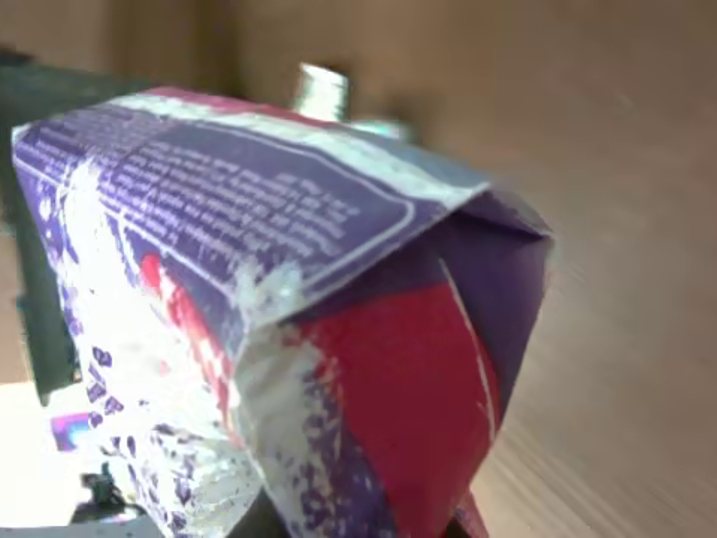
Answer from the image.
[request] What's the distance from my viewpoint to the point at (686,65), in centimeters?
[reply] 16.7 cm
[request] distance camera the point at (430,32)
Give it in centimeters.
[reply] 29.1 cm
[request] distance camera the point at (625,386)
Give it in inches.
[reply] 7.8 in
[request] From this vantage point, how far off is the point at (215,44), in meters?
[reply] 0.794 m
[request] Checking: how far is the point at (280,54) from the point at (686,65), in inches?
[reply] 17.5 in
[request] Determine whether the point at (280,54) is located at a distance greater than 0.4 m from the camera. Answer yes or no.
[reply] yes
